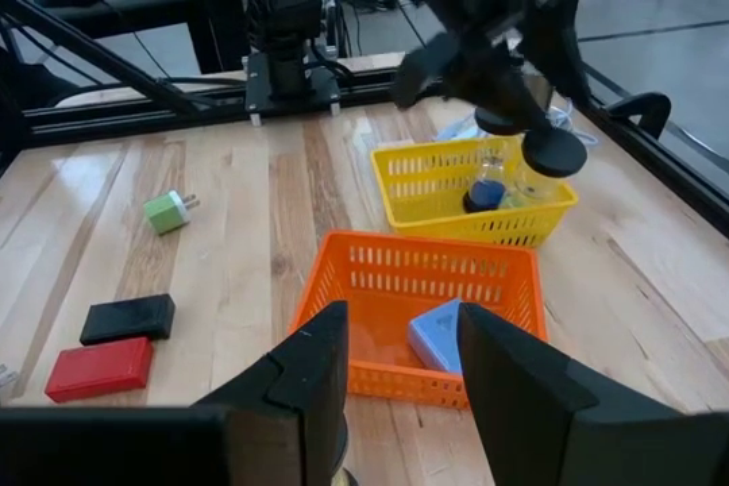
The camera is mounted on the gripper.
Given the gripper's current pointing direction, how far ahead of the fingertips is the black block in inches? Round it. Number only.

8

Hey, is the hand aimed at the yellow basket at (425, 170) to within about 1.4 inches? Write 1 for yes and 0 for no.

0

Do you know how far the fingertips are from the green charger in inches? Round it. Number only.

15

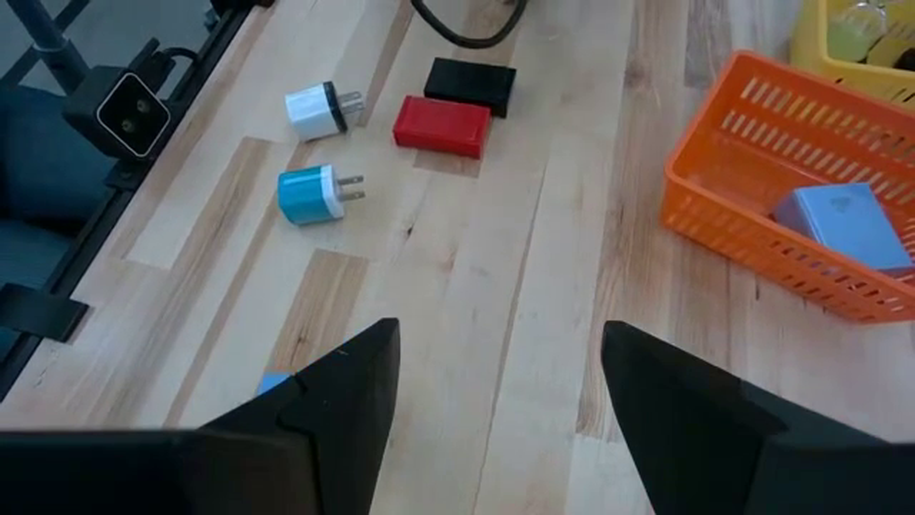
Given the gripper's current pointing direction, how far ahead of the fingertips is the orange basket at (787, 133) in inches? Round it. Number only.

8

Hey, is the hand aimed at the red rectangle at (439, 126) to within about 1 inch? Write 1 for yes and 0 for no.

0

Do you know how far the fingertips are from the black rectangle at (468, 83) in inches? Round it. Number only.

11

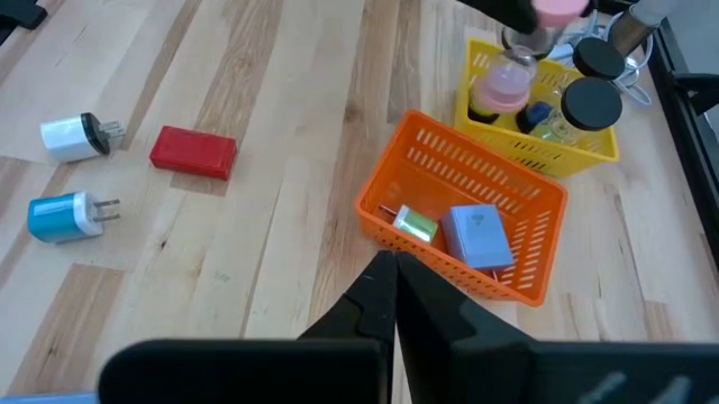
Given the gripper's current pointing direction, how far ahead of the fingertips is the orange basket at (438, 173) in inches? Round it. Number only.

10

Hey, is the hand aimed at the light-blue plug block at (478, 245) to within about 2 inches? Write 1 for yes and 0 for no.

0

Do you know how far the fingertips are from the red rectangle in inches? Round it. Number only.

10

